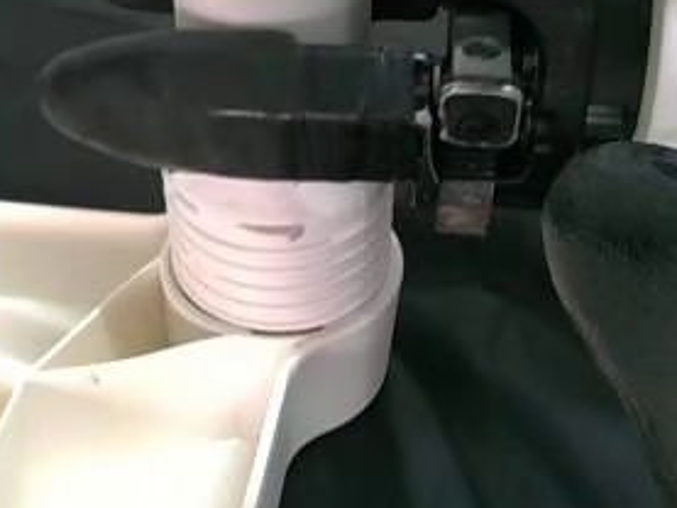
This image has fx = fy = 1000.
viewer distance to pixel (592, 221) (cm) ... 9.9
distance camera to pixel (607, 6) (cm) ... 16.3
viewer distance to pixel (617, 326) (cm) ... 9.7
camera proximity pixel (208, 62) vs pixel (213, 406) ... pixel (208, 62)
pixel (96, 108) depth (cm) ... 18.1
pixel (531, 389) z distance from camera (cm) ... 26.9
